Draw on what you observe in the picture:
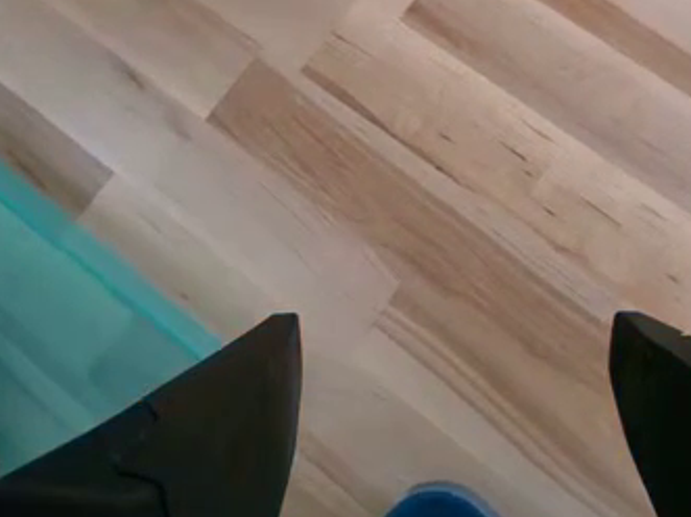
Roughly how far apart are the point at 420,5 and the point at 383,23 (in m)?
0.02

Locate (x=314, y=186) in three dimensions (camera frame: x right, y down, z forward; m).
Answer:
(-0.013, -0.032, 0.305)

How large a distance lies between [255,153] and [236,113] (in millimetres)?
22

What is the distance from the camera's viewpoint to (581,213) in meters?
0.28

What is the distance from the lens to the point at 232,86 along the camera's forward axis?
31.8cm

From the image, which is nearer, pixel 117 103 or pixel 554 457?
pixel 554 457

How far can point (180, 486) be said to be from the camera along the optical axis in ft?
0.21

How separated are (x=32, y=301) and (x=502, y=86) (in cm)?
23.4

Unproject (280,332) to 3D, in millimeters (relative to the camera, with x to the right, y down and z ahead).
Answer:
(-9, 11, 100)

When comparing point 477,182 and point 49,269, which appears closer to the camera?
point 477,182

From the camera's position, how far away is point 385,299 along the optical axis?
294 mm

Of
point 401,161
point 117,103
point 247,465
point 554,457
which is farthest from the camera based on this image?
point 117,103

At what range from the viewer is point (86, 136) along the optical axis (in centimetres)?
32.7

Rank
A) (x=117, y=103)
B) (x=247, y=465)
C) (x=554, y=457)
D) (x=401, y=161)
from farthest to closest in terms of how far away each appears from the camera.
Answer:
1. (x=117, y=103)
2. (x=401, y=161)
3. (x=554, y=457)
4. (x=247, y=465)

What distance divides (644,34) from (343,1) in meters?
0.14

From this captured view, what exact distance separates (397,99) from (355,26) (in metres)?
0.04

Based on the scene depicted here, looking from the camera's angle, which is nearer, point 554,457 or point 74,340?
point 554,457

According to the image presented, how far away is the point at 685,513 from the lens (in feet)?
0.27

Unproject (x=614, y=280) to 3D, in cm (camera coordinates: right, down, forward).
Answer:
(11.4, 0.9, 27.8)

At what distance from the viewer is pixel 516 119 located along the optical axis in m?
0.29

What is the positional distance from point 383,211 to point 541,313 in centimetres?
8.1

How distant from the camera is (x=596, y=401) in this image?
0.898 ft

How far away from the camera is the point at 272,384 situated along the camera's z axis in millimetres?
90
